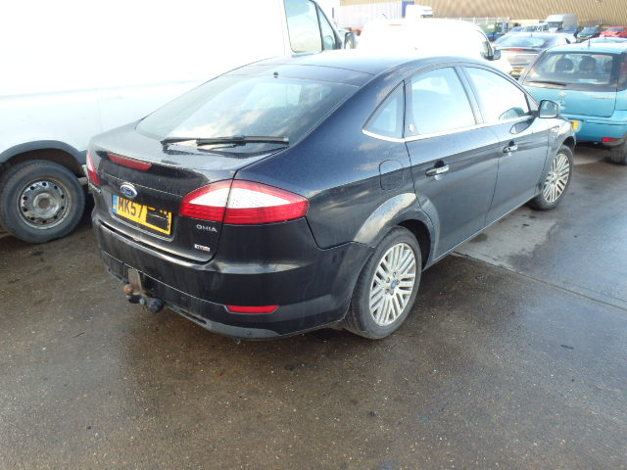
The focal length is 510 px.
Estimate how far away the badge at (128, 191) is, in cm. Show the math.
Endpoints: (120, 191), (137, 191)
True size ≈ 8.2 cm
Apparent size = 137 − 120 = 17 px
Distance from the camera = focal length × true size ÷ apparent size = 510 × 8.2 ÷ 17 = 246.0 cm
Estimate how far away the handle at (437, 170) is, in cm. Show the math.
Endpoints: (425, 174), (449, 168)
True size ≈ 12.8 cm
Apparent size = √((449 − 425)² + (174 − 168)²) = 25 px
Distance from the camera = focal length × true size ÷ apparent size = 510 × 12.8 ÷ 25 = 261.1 cm
